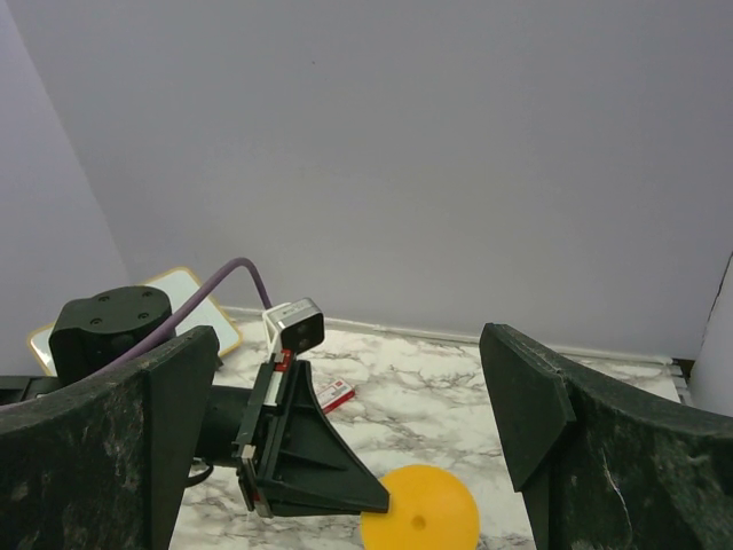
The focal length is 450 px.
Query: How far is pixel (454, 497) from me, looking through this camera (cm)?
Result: 29.1 cm
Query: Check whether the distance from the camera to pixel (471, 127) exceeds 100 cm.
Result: no
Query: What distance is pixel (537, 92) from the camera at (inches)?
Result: 24.7 in
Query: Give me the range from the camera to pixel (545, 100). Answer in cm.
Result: 63.0 cm
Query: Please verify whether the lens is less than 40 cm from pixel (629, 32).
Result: no
